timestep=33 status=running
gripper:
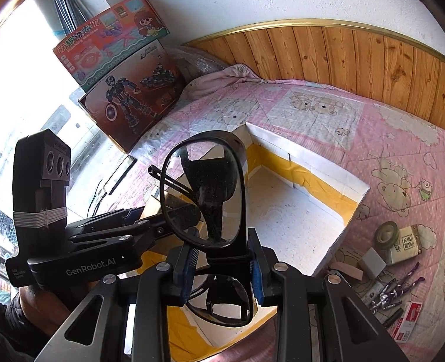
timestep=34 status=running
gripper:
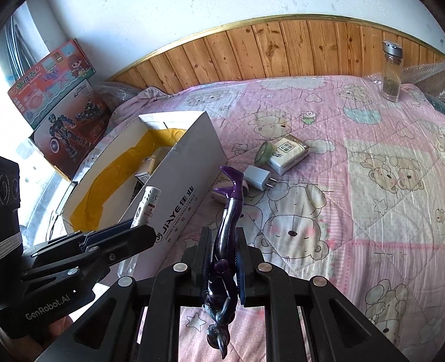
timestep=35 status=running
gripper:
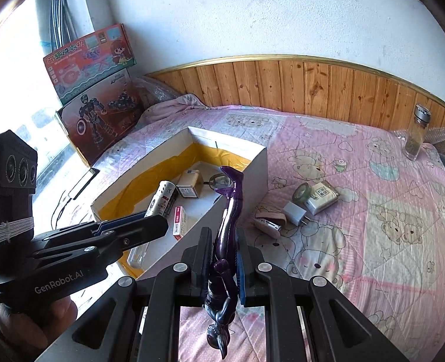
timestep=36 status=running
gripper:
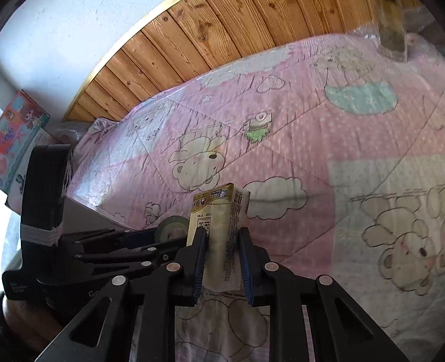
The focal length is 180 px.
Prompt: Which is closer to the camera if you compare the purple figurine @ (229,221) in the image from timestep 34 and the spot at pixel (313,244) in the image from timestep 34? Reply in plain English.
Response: The purple figurine @ (229,221) in the image from timestep 34 is closer.

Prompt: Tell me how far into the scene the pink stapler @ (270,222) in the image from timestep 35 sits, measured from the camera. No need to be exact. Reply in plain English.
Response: The pink stapler @ (270,222) in the image from timestep 35 sits about 13 inches away.

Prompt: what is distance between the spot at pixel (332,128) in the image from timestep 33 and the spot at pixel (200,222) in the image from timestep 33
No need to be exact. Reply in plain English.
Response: The distance is about 16 inches.

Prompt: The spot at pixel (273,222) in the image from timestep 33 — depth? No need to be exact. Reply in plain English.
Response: Somewhere near 12 inches.

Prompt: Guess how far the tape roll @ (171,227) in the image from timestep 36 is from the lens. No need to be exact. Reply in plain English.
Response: Maybe 7 inches.

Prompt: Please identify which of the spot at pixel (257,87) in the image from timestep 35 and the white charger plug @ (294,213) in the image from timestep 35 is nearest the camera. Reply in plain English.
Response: The white charger plug @ (294,213) in the image from timestep 35 is nearer the lens.

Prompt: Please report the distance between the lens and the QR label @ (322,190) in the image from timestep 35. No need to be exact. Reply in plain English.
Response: It's roughly 13 inches from the lens.

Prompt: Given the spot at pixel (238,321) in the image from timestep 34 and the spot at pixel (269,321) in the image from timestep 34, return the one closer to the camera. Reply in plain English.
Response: Pretty sure it's the spot at pixel (269,321) in the image from timestep 34.

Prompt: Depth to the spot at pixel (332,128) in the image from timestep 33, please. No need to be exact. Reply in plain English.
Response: Around 14 inches.

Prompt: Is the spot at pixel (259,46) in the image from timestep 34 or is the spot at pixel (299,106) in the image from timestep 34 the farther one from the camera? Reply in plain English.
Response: The farther one is the spot at pixel (259,46) in the image from timestep 34.

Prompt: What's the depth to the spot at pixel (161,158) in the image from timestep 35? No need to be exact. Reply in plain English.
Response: 16 inches, roughly.

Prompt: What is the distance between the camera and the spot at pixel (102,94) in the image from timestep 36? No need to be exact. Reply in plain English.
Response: Somewhere near 20 inches.

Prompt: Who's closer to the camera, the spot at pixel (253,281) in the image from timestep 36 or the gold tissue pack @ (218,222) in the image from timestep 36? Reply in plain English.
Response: Closer: the spot at pixel (253,281) in the image from timestep 36

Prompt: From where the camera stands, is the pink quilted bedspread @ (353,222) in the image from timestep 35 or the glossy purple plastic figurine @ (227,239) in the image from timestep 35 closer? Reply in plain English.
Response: That would be the glossy purple plastic figurine.

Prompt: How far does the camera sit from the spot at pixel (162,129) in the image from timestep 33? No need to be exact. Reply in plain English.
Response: Maybe 26 inches.

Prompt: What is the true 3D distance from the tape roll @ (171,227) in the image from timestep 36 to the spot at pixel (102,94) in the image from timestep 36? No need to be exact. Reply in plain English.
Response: Roughly 25 inches in a straight line.

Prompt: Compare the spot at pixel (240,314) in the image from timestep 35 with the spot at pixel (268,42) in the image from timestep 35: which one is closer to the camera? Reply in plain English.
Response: The spot at pixel (240,314) in the image from timestep 35 is closer.

